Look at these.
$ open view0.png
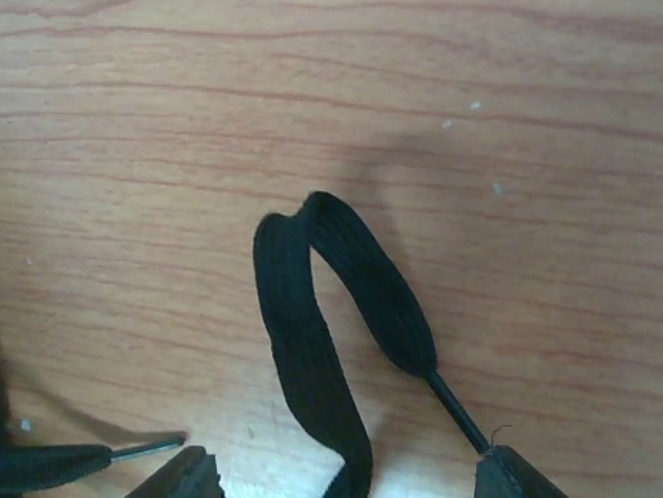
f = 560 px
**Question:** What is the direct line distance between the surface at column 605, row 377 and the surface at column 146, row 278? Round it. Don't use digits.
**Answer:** Ten centimetres

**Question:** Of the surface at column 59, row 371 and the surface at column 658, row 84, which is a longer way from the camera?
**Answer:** The surface at column 59, row 371

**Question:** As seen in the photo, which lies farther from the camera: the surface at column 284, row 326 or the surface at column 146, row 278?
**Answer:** The surface at column 146, row 278

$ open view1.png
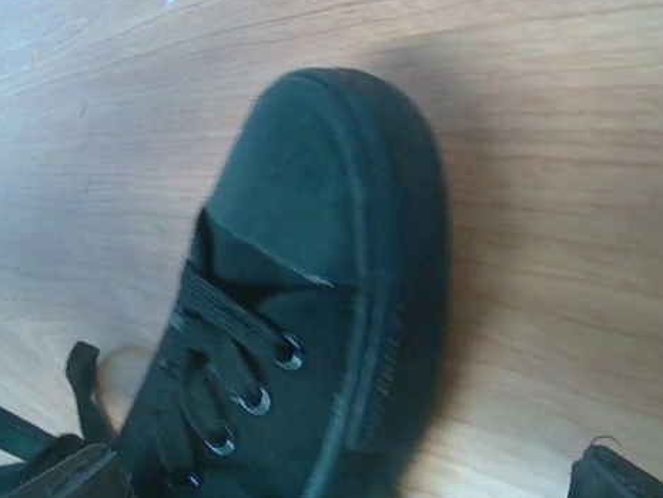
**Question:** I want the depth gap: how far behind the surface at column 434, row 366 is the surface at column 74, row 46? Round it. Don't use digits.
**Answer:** Twenty-three centimetres

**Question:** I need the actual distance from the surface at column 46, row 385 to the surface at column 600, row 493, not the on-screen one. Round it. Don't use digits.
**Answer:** Thirty-two centimetres

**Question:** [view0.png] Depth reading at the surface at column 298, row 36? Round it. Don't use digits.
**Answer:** Twelve centimetres

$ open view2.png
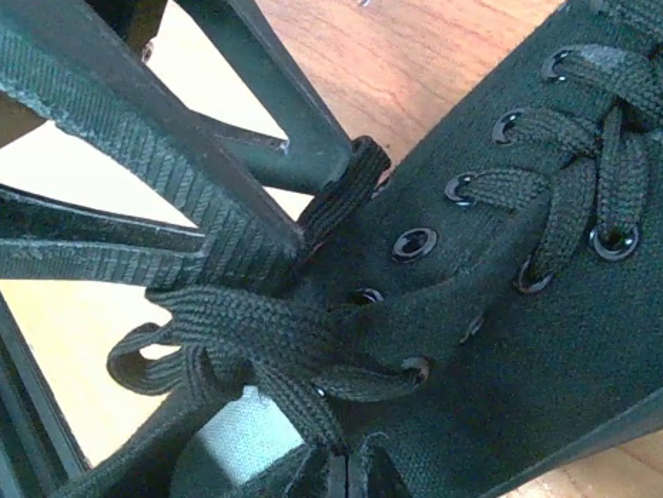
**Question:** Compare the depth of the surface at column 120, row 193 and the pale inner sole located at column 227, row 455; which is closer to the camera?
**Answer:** The pale inner sole located at column 227, row 455

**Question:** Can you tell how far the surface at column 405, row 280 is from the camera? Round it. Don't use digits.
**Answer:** Eleven centimetres

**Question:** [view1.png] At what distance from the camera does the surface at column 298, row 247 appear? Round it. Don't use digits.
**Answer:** Fourteen centimetres

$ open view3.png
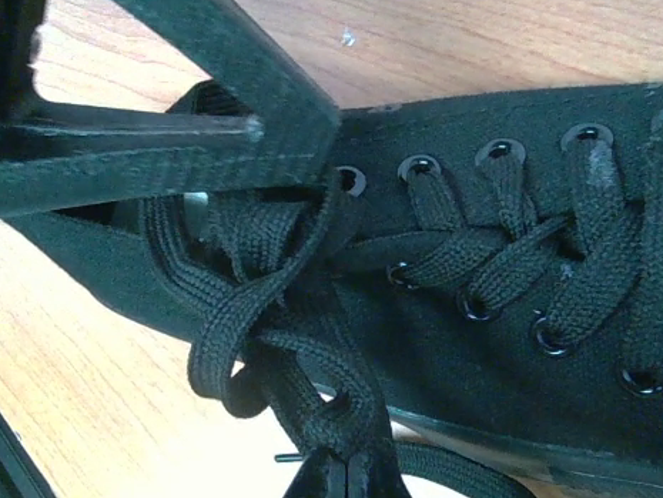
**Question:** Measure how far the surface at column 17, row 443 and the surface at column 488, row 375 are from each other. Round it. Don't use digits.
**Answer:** Twenty-one centimetres

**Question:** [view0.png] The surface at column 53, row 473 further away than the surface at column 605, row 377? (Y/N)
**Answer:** Y

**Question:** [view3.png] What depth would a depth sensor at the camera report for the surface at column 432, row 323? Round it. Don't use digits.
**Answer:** Twelve centimetres

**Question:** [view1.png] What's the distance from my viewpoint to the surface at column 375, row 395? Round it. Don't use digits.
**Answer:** Thirteen centimetres

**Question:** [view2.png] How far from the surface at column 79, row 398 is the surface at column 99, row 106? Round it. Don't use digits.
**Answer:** Nineteen centimetres

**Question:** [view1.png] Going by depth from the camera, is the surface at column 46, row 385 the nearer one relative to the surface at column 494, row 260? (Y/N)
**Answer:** N

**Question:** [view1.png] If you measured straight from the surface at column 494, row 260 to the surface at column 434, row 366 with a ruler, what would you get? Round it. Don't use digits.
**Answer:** Three centimetres

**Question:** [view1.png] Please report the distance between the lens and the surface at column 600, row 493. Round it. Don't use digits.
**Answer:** Eight centimetres

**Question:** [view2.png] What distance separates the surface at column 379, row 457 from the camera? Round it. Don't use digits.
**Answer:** Eight centimetres

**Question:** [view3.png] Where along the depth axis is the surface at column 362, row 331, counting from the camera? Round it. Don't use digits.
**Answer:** Twelve centimetres

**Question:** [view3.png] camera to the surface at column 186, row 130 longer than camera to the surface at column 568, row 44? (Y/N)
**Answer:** N

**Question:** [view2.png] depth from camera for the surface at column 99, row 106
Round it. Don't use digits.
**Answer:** Eight centimetres

